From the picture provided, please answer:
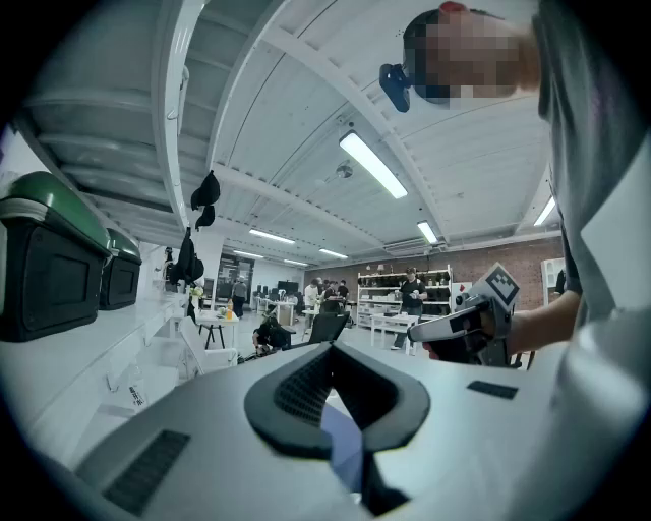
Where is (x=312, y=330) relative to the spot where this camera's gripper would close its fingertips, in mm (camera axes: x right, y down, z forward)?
(-152, 603, 1305)

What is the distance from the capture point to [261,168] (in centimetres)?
203.7

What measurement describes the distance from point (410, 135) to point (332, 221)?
87.59 inches

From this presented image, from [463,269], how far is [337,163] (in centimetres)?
398.9

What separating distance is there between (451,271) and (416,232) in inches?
53.77

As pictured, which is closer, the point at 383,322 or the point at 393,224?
the point at 383,322

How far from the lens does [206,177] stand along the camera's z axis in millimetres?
713

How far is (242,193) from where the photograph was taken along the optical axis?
2610mm

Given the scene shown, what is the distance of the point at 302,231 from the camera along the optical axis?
13.951ft

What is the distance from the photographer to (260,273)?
16.386 ft

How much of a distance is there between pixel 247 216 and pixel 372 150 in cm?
330.5

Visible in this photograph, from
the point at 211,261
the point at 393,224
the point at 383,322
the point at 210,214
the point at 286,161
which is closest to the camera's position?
the point at 210,214

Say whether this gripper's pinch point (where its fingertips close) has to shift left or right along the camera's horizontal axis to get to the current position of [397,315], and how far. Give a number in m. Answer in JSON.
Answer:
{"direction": "right", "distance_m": 1.292}

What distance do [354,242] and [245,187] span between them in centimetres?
351.1

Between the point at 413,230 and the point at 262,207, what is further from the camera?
the point at 413,230

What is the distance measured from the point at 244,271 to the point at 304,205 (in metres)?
3.46

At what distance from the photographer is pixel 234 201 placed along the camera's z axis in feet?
9.43

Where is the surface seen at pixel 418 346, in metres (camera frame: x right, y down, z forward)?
(1.963, 1.806, 2.781)

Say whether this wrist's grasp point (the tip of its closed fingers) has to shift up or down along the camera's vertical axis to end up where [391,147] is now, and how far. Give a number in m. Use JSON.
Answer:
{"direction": "up", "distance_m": 1.317}

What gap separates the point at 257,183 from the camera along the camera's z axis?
7.315 feet

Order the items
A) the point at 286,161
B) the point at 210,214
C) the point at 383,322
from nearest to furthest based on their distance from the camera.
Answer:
the point at 210,214 → the point at 286,161 → the point at 383,322

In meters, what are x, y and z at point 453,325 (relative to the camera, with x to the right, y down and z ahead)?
(0.162, 0.080, 0.157)

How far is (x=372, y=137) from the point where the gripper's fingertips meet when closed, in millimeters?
2071

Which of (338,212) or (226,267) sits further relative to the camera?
(226,267)

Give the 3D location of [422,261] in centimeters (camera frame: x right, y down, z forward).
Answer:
(281.5, -5.9, 411.1)

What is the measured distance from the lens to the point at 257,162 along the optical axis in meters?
1.91

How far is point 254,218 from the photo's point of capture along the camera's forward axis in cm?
358.5
